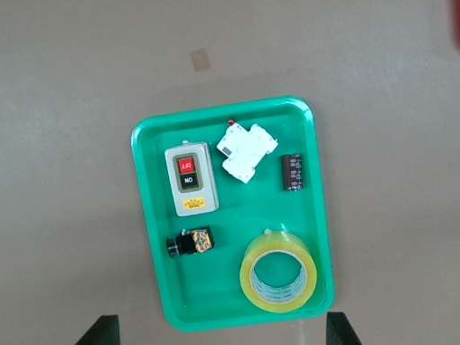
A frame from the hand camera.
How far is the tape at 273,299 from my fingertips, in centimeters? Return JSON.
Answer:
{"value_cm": 37}
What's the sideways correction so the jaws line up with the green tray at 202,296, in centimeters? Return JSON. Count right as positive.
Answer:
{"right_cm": -6}
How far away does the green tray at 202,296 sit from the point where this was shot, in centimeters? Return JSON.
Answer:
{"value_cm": 57}
